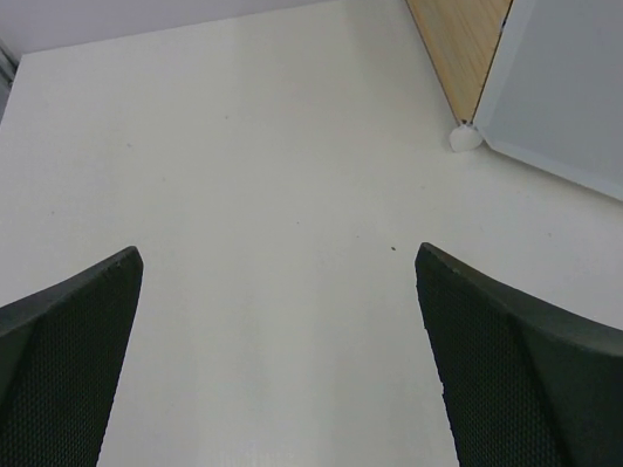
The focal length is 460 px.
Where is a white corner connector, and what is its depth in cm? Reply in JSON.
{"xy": [465, 137], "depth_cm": 50.5}
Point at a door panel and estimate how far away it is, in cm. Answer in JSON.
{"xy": [590, 55], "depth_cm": 35.7}
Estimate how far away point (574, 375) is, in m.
0.068
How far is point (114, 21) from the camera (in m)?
0.680
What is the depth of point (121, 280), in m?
0.129
